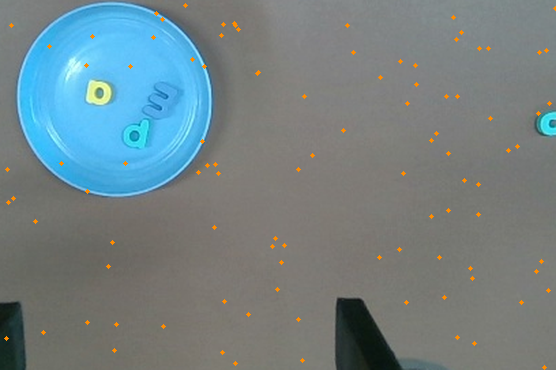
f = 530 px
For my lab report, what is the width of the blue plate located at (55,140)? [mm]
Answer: approx. 199 mm
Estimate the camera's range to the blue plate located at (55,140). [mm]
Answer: approx. 554 mm
